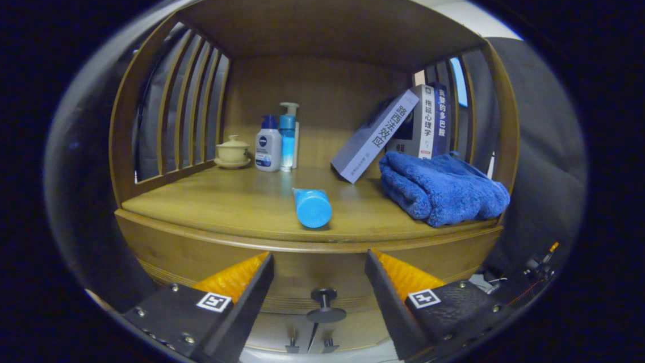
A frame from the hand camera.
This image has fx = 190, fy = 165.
- How much further from the lens than the point at (311,282) is the point at (294,125)?
- 26.4 centimeters.
- I want the one farther from the camera, the point at (344,282) or the point at (268,84).
- The point at (268,84).
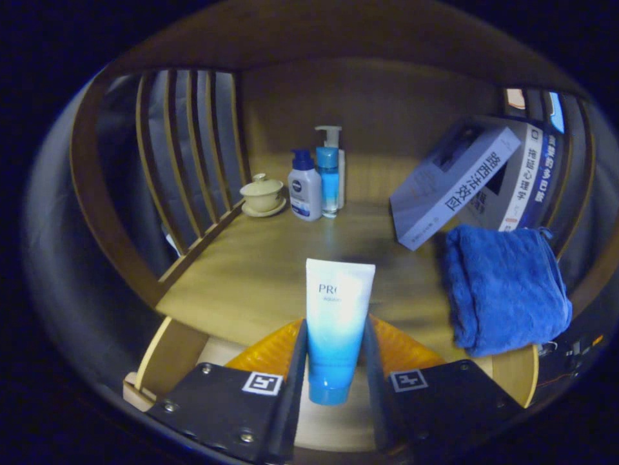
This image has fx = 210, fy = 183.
- How much further from the lens than the point at (189,117) is the point at (275,171)?
- 20.8 centimeters.
